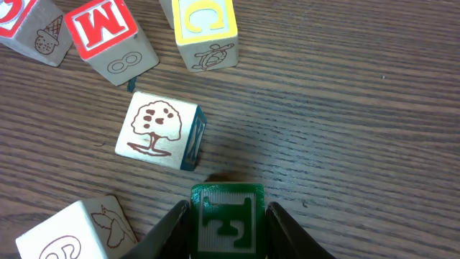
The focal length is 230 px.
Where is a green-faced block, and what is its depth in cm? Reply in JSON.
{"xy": [226, 215], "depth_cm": 8.9}
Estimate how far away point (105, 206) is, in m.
0.111
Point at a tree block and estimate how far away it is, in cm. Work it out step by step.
Location: (159, 131)
Edge pixels: (154, 163), (170, 98)
Size in the image = √((170 − 154)² + (163 − 98)²) = 67 px
Physical size ≈ 2.9 cm
Depth = focal length × physical size ÷ size in the image = 230 × 2.9 ÷ 67 = 10.0 cm
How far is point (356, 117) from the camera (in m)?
0.129
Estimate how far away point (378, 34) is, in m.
0.139
